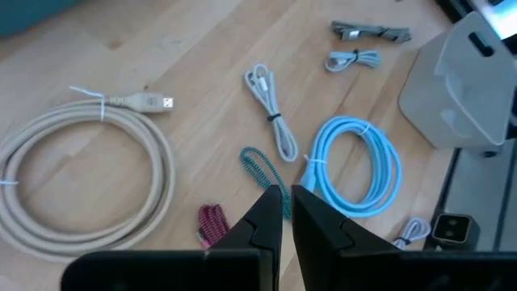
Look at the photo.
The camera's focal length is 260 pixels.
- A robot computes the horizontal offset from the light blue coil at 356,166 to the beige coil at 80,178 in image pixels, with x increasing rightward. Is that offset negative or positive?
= negative
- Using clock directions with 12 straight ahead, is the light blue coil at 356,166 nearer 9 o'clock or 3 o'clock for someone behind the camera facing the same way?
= 3 o'clock
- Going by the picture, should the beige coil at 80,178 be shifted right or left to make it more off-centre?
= left
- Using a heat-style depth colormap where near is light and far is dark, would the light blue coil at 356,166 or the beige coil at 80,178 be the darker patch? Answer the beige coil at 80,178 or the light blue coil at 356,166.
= the light blue coil
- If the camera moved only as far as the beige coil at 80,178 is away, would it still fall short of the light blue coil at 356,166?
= yes
